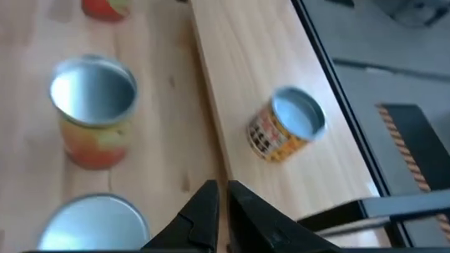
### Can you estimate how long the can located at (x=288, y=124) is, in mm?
My estimate is 81 millimetres.

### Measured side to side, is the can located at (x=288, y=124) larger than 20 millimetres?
Yes

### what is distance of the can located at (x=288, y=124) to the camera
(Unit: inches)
Somewhere near 10.4 inches.

